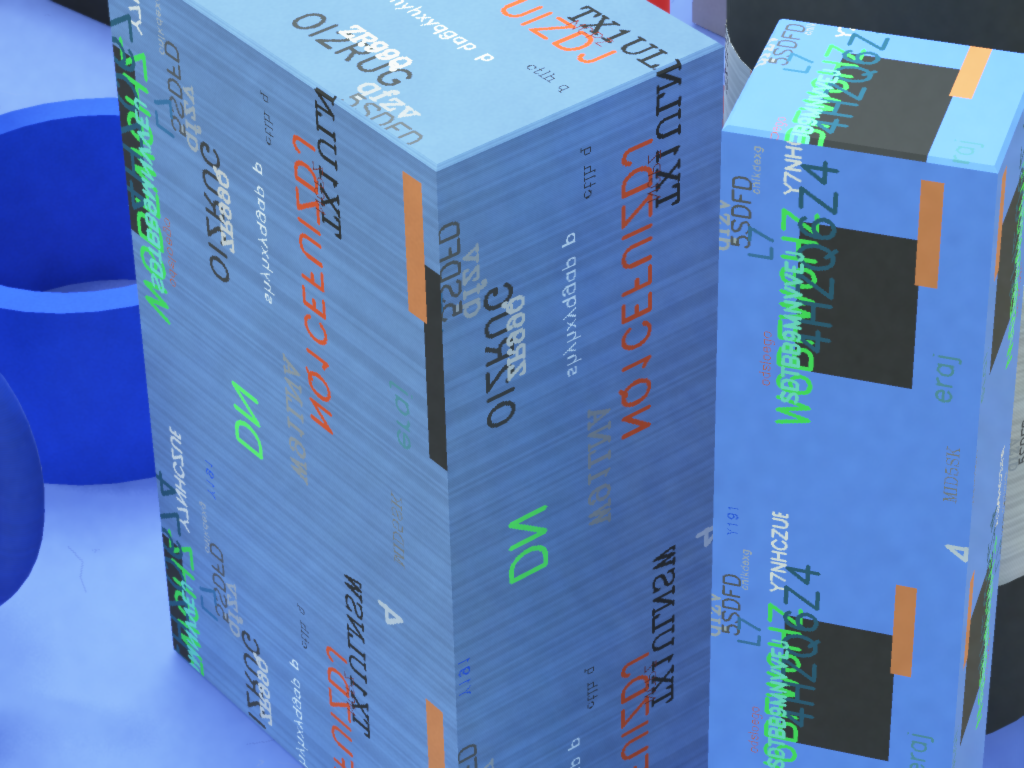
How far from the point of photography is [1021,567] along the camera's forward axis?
67.7 cm

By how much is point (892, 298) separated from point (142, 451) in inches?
10.68

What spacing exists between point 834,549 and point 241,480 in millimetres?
140

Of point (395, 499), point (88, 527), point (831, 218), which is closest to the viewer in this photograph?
point (831, 218)

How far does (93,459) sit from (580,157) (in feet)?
0.737

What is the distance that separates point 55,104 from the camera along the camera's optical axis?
81.8 cm

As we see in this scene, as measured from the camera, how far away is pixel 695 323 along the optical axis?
62.2cm

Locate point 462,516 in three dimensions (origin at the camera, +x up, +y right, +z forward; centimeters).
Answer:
(-2.4, -0.9, 60.5)

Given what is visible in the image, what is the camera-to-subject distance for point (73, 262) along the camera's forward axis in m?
0.837

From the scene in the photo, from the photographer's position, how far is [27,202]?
2.698 ft

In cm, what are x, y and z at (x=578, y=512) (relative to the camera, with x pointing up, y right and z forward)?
(-2.4, 1.2, 62.6)

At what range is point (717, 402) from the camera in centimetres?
56.8

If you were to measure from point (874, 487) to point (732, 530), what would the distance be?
2.9cm

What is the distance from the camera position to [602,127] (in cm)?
58.1

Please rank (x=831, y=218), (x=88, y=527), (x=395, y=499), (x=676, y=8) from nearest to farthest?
(x=831, y=218) → (x=395, y=499) → (x=88, y=527) → (x=676, y=8)

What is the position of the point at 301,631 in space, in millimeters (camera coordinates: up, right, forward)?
(-49, -42, 671)

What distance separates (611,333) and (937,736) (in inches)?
3.63

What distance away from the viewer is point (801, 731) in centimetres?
60.4

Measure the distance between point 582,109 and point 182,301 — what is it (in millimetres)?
115

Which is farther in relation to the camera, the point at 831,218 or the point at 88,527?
the point at 88,527

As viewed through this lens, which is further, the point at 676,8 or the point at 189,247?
the point at 676,8

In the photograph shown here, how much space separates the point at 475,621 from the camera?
24.46 inches

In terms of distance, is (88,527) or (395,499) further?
(88,527)
